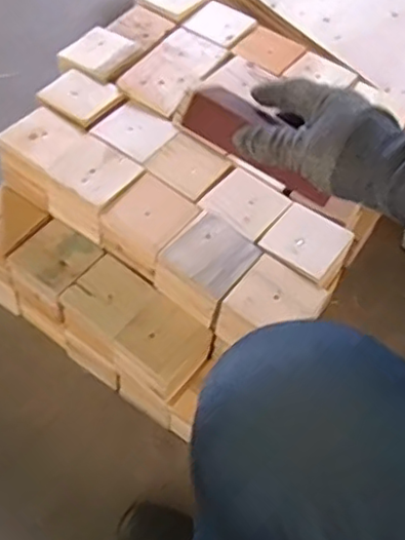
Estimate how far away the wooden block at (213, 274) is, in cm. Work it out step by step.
Opposite edges: (232, 225), (175, 303)
Actual size ≈ 12.2 cm
Apparent size = √((232 - 175)² + (303 - 225)²) = 97 px
Focal length ≈ 650 px
Depth = focal length × actual size / apparent size = 650 × 12.2 / 97 = 81.8 cm
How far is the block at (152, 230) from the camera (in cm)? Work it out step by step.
Opposite edges: (170, 187), (120, 260)
Actual size ≈ 11.6 cm
Apparent size = √((170 - 120)² + (260 - 187)²) = 88 px
Depth = focal length × actual size / apparent size = 650 × 11.6 / 88 = 85.7 cm
